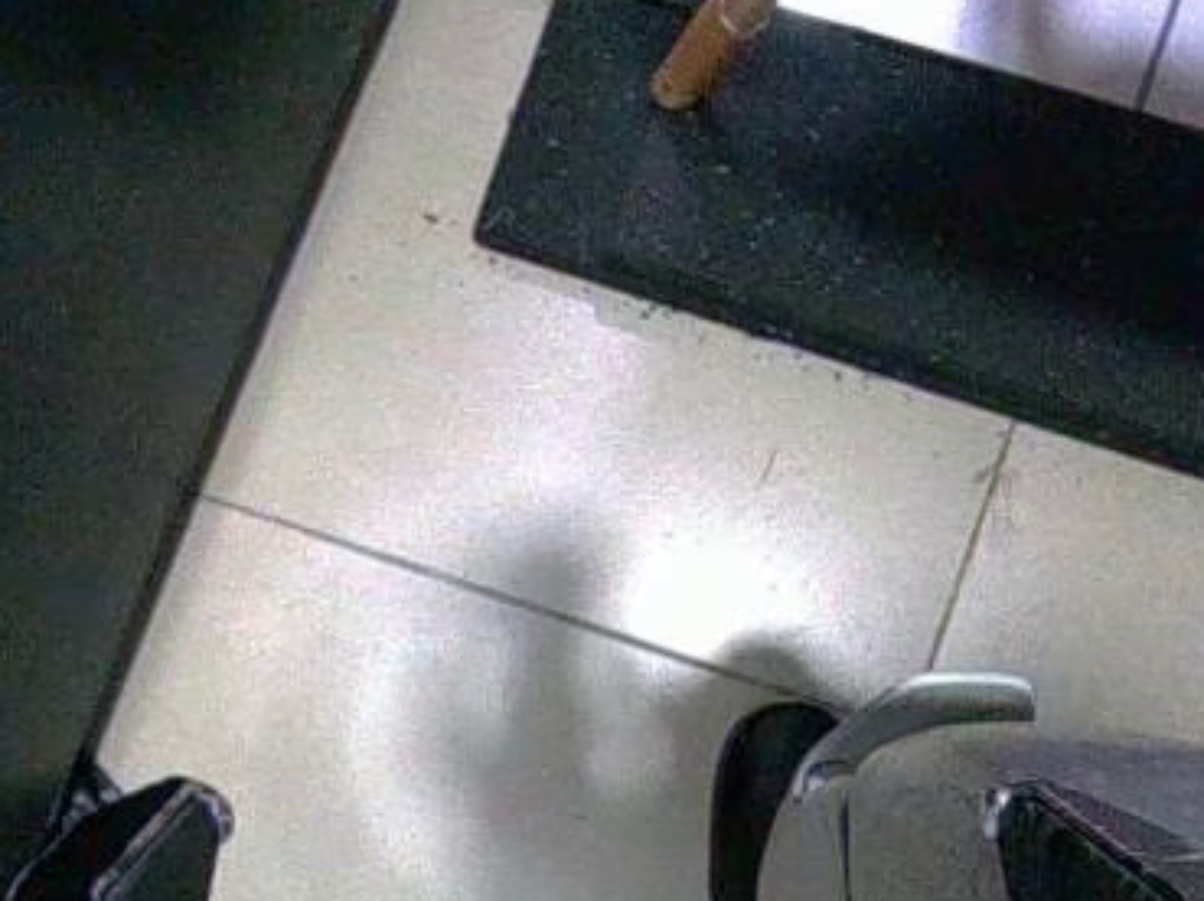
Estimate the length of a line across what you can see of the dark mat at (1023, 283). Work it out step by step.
Real span ≈ 13.6 cm
Edge pixels: (984, 406), (1083, 99)
Span in pixels = √((1083 - 984)² + (406 - 99)²) = 323 px
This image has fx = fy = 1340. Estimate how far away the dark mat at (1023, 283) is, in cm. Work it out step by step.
Depth = focal length · real span / span in pixels = 1340 · 13.6 / 323 = 56.4 cm
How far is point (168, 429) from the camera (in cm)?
56.7
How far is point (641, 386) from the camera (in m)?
0.610
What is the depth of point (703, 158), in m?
0.592
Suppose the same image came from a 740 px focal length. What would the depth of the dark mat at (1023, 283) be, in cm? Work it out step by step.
Depth = focal length · real span / span in pixels = 740 · 13.6 / 323 = 31.2 cm
